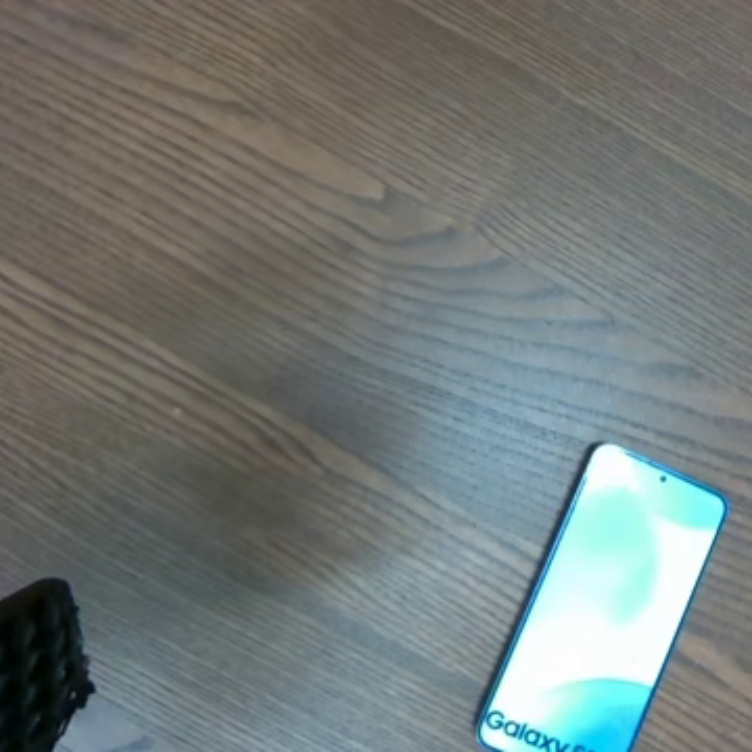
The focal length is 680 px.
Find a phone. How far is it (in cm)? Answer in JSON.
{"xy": [633, 542], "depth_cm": 33.5}
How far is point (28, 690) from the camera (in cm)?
8.1
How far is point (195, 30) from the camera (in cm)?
33.2
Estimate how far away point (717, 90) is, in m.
0.357
